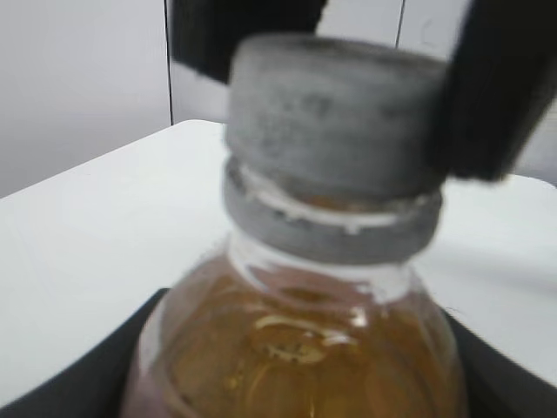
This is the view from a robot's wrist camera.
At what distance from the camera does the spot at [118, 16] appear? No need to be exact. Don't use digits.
six hundred seventy millimetres
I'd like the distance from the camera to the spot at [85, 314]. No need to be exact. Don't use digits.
three hundred seventeen millimetres
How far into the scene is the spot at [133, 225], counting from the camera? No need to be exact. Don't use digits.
four hundred thirty-one millimetres
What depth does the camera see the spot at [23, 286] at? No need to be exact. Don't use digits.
three hundred thirty-nine millimetres
